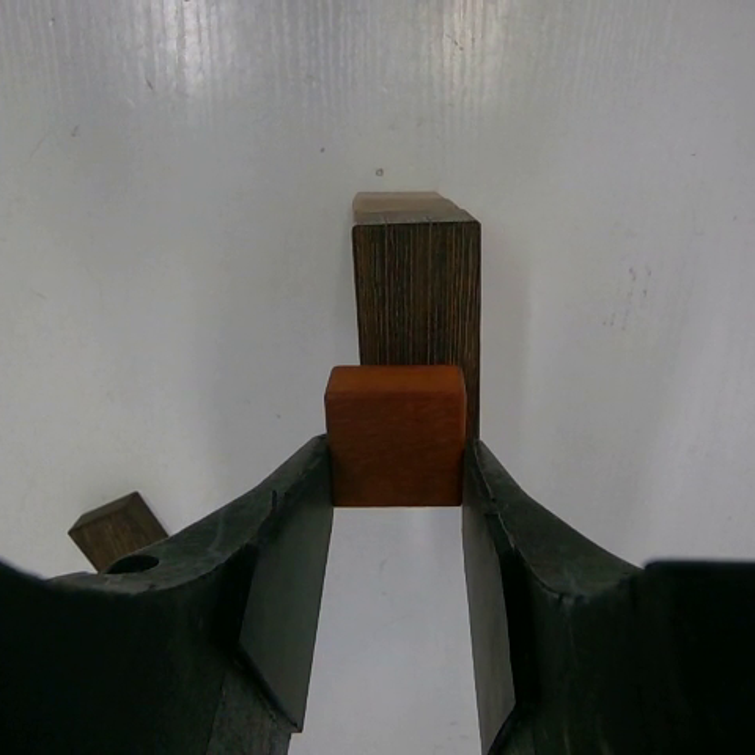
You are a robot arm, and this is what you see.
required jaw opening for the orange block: 29 mm
